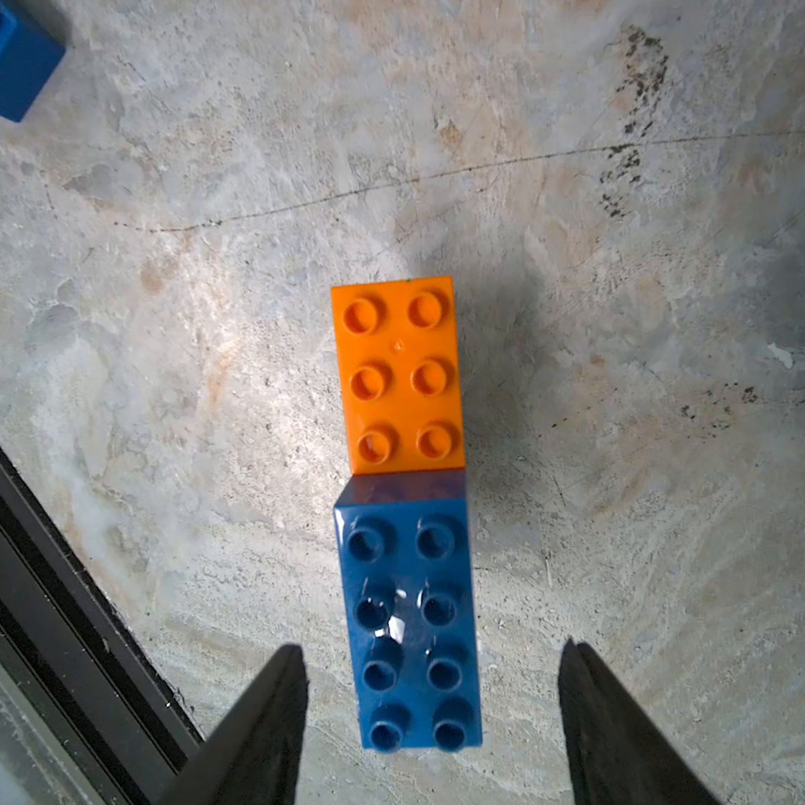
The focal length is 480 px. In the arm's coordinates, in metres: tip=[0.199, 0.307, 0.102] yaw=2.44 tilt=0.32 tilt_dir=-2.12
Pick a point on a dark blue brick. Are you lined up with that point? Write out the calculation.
Dark blue brick: pixel (403, 529)
Going straight down, the gripper lands at: (425, 620)
Error right in the image ~ -0.005 m
Error up in the image ~ 0.020 m
Image right, in the arm's axes = (cos(yaw), sin(yaw)) = (cos(2.44), sin(2.44)) = (-0.764, 0.645)
Image up, in the arm's axes = (-sin(yaw), cos(yaw)) = (-0.645, -0.764)
Move = error right * image right + error up * image up = -0.005 * (-0.764, 0.645) + 0.020 * (-0.645, -0.764) = (-0.009, -0.019) m
Target = tip + move = (0.199, 0.307) + (-0.009, -0.019) = (0.190, 0.288) m
Distance to move = sqrt((-0.009)**2 + (-0.019)**2) = 0.021 m
Lined up (within 0.02 m)? 0.021 >= 0.02, so no
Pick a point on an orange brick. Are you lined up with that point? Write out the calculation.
Orange brick: pixel (398, 318)
Going straight down, the gripper lands at: (425, 620)
Error right in the image ~ -0.008 m
Error up in the image ~ 0.065 m
Image right, in the arm's axes = (cos(yaw), sin(yaw)) = (cos(2.44), sin(2.44)) = (-0.764, 0.645)
Image up, in the arm's axes = (-sin(yaw), cos(yaw)) = (-0.645, -0.764)
Move = error right * image right + error up * image up = -0.008 * (-0.764, 0.645) + 0.065 * (-0.645, -0.764) = (-0.036, -0.055) m
Target = tip + move = (0.199, 0.307) + (-0.036, -0.055) = (0.163, 0.252) m
Distance to move = sqrt((-0.036)**2 + (-0.055)**2) = 0.066 m
Lined up (within 0.02 m)? 0.066 >= 0.02, so no
